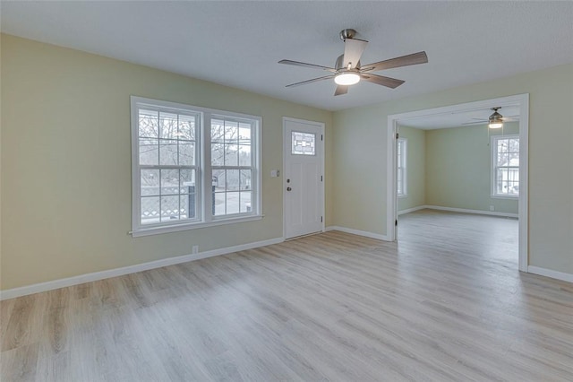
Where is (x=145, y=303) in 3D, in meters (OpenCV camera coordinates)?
(-1.37, 1.09, 2.71)

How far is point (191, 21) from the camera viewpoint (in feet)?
8.00

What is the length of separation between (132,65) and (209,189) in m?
1.84

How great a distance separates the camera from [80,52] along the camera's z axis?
3.08 metres

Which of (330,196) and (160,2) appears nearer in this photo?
(160,2)

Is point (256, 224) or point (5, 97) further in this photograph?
point (256, 224)

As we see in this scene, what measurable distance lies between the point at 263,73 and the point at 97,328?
128 inches

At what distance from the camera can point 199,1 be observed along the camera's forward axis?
215 centimetres

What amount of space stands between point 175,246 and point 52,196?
148cm

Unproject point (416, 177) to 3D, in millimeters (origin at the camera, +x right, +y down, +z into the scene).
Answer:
(4158, -414, 8906)

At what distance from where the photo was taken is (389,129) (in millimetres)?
5070

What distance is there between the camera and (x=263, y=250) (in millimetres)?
4555

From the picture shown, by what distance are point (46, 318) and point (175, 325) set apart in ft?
3.85

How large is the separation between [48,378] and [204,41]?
293cm

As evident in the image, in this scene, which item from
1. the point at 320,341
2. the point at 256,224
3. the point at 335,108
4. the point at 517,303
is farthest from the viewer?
the point at 335,108

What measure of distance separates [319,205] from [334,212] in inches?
20.1

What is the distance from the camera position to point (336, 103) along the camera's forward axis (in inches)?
208

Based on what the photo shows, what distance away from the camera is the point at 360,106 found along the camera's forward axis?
549 cm

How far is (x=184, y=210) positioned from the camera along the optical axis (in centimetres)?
399

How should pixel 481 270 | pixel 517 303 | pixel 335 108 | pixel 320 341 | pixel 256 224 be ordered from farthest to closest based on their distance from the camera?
1. pixel 335 108
2. pixel 256 224
3. pixel 481 270
4. pixel 517 303
5. pixel 320 341

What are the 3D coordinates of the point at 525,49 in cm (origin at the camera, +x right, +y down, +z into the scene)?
(251, -148, 292)

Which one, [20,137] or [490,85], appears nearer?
[20,137]

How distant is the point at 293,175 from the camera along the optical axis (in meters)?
5.30
